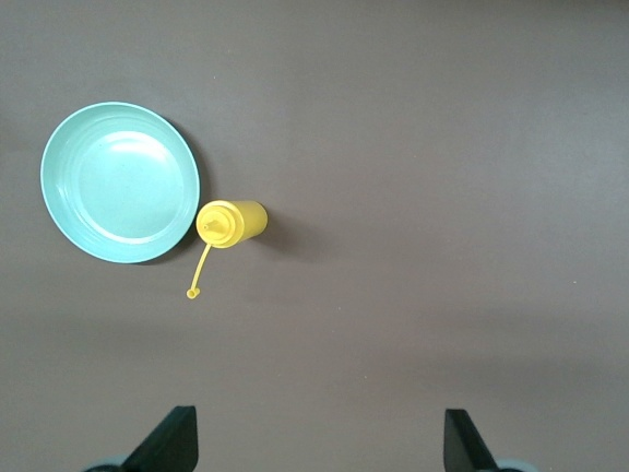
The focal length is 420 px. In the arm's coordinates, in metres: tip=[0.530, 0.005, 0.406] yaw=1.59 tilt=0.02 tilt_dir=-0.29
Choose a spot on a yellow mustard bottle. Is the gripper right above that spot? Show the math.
Yellow mustard bottle: at (232, 221)
Where the gripper would land: (342, 268)
Error right in the picture ≈ -0.105 m
Error up in the picture ≈ 0.069 m
Picture right, in the arm's axes = (cos(yaw), sin(yaw)) = (cos(1.59), sin(1.59)) = (-0.019, 1.000)
Picture up, in the arm's axes = (-sin(yaw), cos(yaw)) = (-1.000, -0.019)
Move = error right × picture right + error up × picture up = -0.105 × (-0.019, 1.000) + 0.069 × (-1.000, -0.019) = (-0.067, -0.106) m
Target = tip + move = (0.530, 0.005) + (-0.067, -0.106) = (0.463, -0.101) m
Distance to move = √((-0.067)² + (-0.106)²) = 0.125 m
Lined up (within 0.02 m)? 0.125 ≥ 0.02, so no
